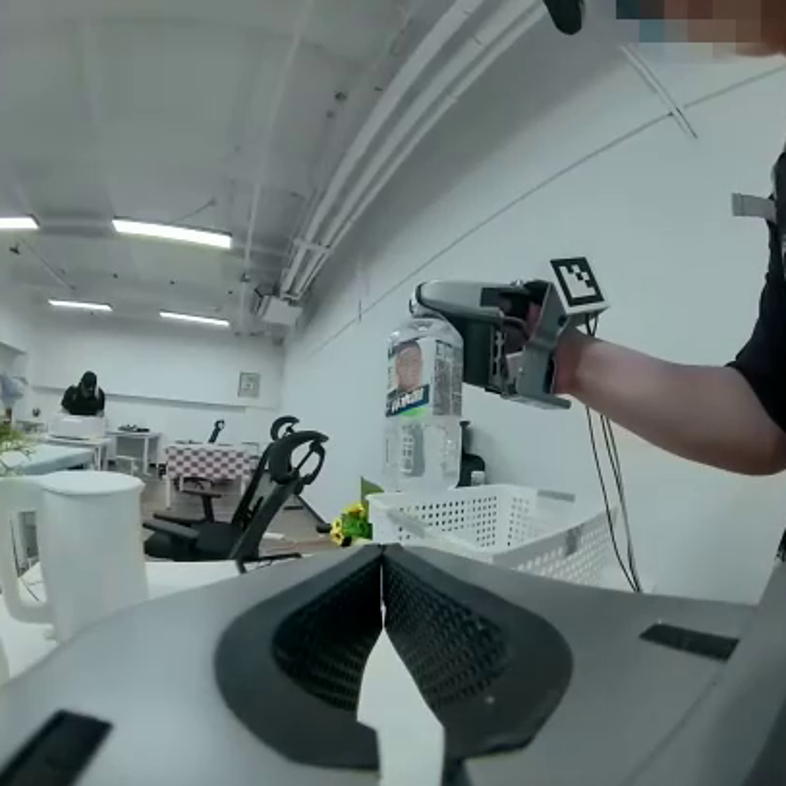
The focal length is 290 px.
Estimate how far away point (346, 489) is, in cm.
265.5
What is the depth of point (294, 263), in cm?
287.0
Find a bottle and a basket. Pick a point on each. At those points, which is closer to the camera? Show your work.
Bottle: pixel (425, 346), depth ≈ 24.9 cm
Basket: pixel (520, 528), depth ≈ 54.8 cm
Comparison: 24.9 < 54.8
Closer: bottle
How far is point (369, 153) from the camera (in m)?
1.753
